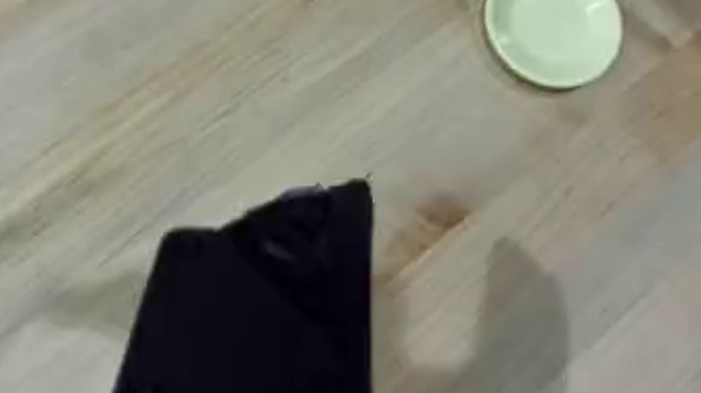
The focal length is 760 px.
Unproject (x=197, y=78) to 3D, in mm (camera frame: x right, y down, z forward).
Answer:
(-79, -62, 395)

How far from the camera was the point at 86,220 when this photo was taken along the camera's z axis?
37.5 centimetres

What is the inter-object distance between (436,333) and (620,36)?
19.5 cm

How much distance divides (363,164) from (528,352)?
0.128 m

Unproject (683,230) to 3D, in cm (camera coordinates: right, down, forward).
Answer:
(18.2, 1.9, 41.4)

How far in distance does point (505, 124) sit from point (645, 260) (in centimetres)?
10.5

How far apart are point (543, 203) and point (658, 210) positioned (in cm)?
6.6

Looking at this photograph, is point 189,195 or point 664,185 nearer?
point 189,195

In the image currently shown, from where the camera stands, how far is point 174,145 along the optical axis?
387mm

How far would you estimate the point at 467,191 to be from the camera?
15.83 inches

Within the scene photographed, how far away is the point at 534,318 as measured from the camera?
0.394 meters

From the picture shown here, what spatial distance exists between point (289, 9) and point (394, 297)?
16.4 cm

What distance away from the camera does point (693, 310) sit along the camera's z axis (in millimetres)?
406

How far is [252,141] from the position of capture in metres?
0.393

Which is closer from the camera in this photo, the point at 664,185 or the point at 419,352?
the point at 419,352

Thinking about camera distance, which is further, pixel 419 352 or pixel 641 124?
pixel 641 124

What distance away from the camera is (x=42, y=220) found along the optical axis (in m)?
0.372

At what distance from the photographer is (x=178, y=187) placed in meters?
0.383

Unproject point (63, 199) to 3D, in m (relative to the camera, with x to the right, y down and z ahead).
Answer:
(-0.139, 0.001, 0.375)

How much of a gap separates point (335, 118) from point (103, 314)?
149 millimetres

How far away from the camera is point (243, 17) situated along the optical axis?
0.405 meters
